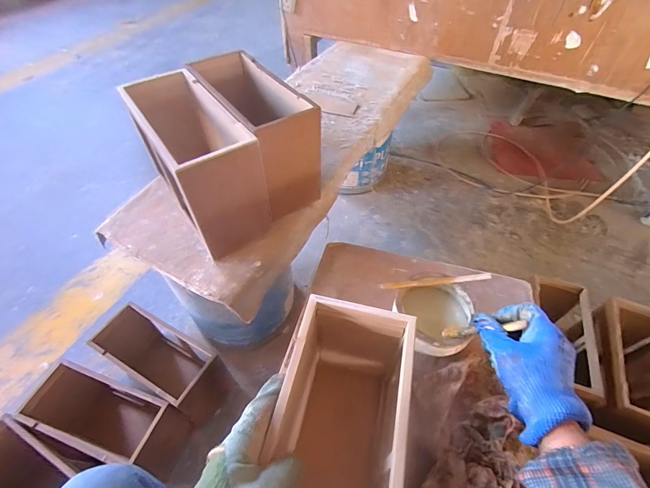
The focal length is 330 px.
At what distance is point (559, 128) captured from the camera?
1.68 metres

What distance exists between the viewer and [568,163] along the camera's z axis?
5.086ft

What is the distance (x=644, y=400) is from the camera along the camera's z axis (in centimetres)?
83.5

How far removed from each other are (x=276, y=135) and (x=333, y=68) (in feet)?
2.46

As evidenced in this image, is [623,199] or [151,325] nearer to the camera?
[151,325]

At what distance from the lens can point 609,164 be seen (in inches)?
58.73

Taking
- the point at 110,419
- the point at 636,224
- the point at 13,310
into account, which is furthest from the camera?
the point at 13,310

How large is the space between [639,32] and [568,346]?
102.1 centimetres

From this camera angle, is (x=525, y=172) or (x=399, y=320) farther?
(x=525, y=172)

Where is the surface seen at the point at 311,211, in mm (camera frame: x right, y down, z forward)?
(-30, -70, 712)

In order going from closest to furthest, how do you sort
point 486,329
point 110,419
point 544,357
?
point 544,357 < point 486,329 < point 110,419

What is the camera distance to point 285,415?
32.0cm

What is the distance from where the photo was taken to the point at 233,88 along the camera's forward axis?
67.6cm

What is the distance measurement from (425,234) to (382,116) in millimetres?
535

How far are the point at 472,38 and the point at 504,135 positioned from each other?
777 millimetres

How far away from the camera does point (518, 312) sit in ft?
1.31

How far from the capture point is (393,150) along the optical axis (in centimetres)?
171.0

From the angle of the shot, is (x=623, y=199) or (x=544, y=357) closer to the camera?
(x=544, y=357)

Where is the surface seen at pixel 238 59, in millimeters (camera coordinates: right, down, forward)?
(-182, -388, 697)

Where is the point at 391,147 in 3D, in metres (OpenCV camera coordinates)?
(0.346, -0.496, 1.710)

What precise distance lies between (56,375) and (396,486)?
906mm

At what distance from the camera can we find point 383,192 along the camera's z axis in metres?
1.45

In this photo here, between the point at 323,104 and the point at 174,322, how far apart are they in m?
0.87
